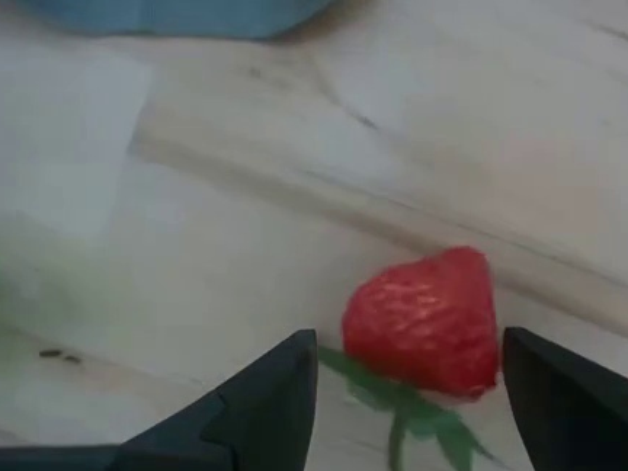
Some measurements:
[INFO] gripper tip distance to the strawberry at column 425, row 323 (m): 0.014
